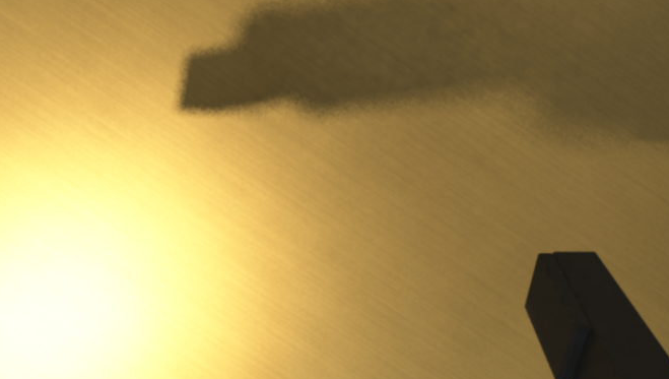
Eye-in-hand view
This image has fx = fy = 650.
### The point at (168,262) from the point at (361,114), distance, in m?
approximately 0.058 m

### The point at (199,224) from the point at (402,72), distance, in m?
approximately 0.058 m

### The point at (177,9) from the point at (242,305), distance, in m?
approximately 0.069 m

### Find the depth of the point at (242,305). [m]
approximately 0.154 m

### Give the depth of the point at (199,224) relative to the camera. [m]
approximately 0.151 m

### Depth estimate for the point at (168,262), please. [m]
approximately 0.153 m

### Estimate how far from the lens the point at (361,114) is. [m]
approximately 0.144 m

